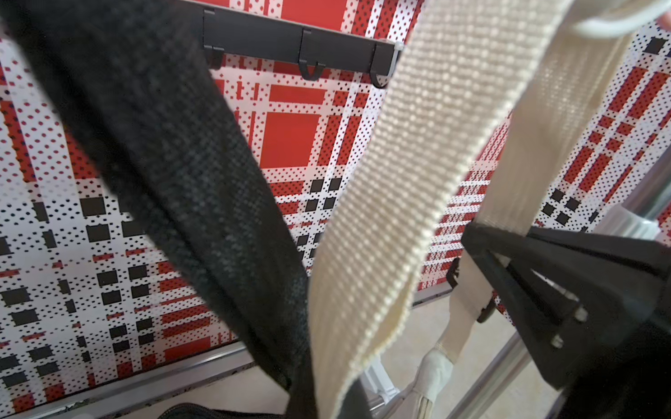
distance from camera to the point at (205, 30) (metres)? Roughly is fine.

0.22 metres

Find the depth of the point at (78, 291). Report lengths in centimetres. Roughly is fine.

35 centimetres

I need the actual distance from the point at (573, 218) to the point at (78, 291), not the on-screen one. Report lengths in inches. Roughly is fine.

33 inches

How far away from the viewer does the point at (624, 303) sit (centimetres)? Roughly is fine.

12 centimetres

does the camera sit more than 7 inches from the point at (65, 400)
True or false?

true

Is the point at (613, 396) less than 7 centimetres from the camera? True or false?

false

